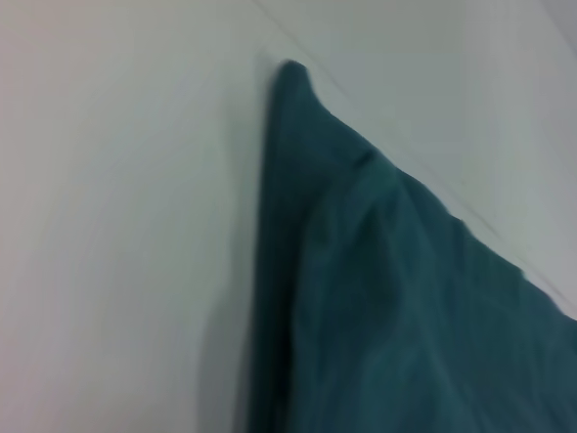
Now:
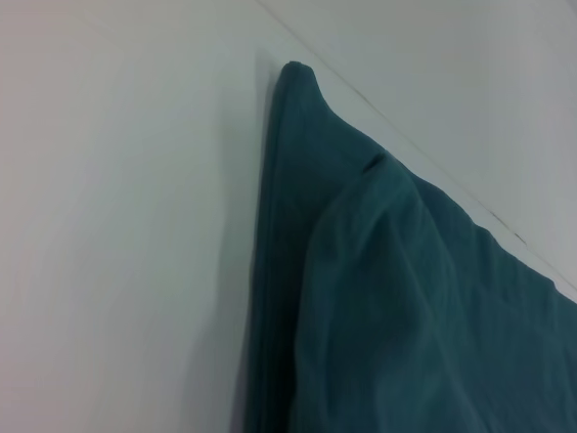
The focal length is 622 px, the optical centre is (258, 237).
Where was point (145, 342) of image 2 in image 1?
[162, 317]
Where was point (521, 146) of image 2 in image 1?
[495, 143]
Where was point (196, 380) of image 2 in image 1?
[207, 351]
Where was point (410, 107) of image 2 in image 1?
[394, 105]
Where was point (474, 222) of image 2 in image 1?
[450, 213]
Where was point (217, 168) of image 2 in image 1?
[222, 160]
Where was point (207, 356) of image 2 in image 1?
[215, 331]
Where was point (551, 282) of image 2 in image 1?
[520, 269]
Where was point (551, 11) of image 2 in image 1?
[526, 12]
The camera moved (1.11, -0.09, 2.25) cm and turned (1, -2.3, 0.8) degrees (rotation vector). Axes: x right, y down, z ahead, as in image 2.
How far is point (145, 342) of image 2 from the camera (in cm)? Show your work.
Match in image 1: (162, 317)
Lens distortion: small
With the camera's turn undone = (162, 317) rotated by (-1, 2.3, -0.8) degrees = (188, 329)
Parallax in x = 188 − 145 = 43 px
Pixels from centre = 188 − 258 = -70 px
Depth = (focal length × move right − pixels from centre × move ahead) / parallax = (622 × 1.11 − (-70) × 2.25) / 43 = (690.42 − (-157.5)) / 43 = 847.92 / 43 = 19.7 cm
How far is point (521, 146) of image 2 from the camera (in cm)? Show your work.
Match in image 1: (495, 143)
Lens distortion: small
With the camera's turn undone = (495, 143) rotated by (-1, 2.3, -0.8) degrees = (522, 149)
Parallax in y = 149 − 146 = 3 px, too small to triangulate
Depth by eye ≈ 52.0 cm
